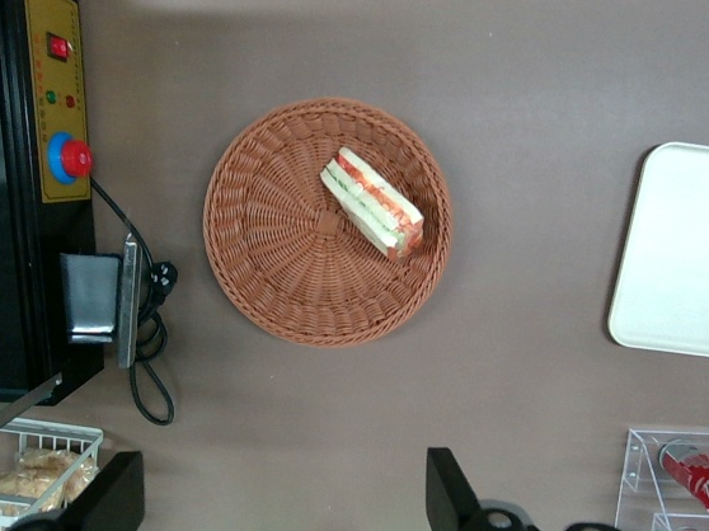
Where along the depth axis is the sandwich at x=374, y=202, counting from the camera?
20.8 in.

The basket at x=276, y=267 and point x=6, y=161: which one is nearer to the camera?
Point x=6, y=161.

distance from camera to point x=498, y=250?
24.9 in.

What distance separates point x=372, y=407 from the camera?
26.5 in.

Give the 3D distance separating the basket at x=276, y=267 and point x=498, y=250.
11.2 in.

distance camera point x=333, y=212
23.9 in.

how far between the sandwich at x=374, y=202 and point x=679, y=428
20.9 in.

